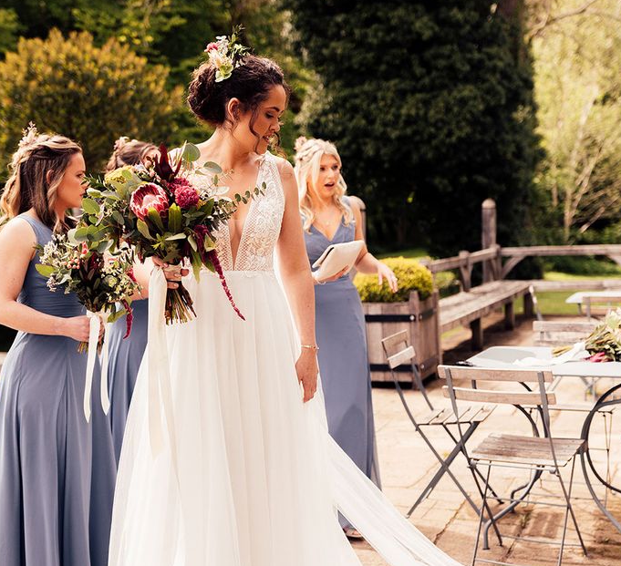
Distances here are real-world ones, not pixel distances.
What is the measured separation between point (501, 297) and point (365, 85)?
8146 millimetres

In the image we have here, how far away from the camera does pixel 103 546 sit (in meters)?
3.94

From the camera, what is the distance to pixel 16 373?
366 centimetres

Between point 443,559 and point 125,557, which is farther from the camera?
point 443,559

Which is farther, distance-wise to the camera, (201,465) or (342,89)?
(342,89)

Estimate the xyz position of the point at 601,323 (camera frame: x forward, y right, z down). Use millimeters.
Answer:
(5563, 1766, 244)

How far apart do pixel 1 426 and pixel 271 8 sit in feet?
73.7

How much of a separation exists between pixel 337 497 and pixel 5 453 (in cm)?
135

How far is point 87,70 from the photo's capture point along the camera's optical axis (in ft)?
52.4

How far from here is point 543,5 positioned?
27194mm

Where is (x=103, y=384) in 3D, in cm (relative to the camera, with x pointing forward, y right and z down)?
(330, -75, 37)

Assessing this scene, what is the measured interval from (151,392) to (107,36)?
2035 centimetres

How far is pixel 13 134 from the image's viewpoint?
16072mm

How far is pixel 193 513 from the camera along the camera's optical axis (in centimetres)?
304

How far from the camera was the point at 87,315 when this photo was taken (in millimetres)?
3650

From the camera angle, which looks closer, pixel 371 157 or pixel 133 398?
pixel 133 398

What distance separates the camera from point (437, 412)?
5608mm

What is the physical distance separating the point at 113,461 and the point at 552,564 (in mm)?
2244

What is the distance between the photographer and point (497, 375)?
461 cm

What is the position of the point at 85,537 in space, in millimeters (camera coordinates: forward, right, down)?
(3687, -913, 1031)

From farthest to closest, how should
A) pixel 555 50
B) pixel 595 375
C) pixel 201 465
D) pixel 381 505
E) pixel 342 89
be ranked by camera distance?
pixel 555 50, pixel 342 89, pixel 595 375, pixel 381 505, pixel 201 465

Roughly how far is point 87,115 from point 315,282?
1203 cm

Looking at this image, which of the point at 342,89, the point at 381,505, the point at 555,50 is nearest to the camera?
the point at 381,505
